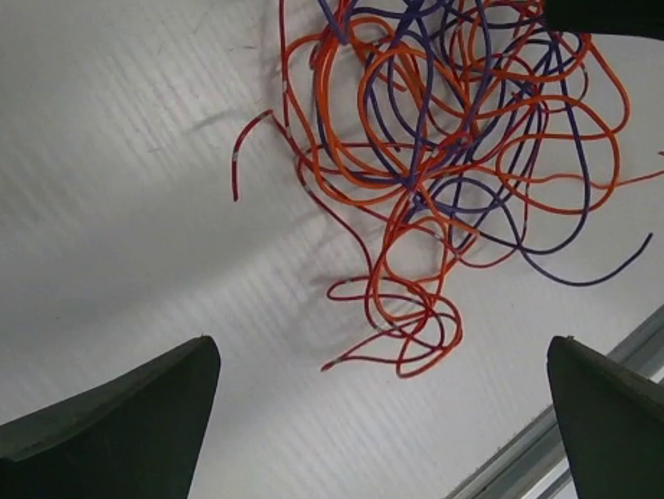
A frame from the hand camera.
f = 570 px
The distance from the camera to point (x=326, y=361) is 22.9 cm.
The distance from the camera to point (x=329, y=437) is 23.7 cm.
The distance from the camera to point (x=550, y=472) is 30.5 cm.
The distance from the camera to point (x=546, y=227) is 26.6 cm.
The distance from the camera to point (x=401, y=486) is 26.0 cm.
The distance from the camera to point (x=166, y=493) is 11.6 cm.
